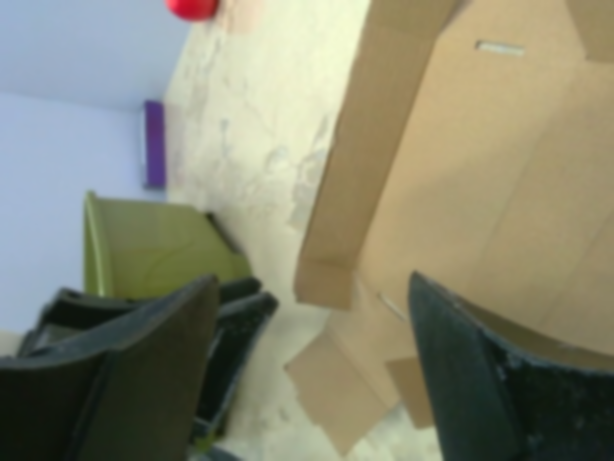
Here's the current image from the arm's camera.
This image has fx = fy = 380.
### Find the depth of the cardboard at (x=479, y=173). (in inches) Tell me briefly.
Close to 8.5 in.

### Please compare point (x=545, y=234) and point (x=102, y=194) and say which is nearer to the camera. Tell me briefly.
Closer: point (x=545, y=234)

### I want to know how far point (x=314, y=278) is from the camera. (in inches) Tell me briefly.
11.6 in, roughly.

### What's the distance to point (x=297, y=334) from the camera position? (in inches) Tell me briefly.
Estimated at 15.1 in.

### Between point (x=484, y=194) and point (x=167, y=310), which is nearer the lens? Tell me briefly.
Point (x=167, y=310).

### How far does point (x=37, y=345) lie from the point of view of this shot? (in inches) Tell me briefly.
7.0 in.

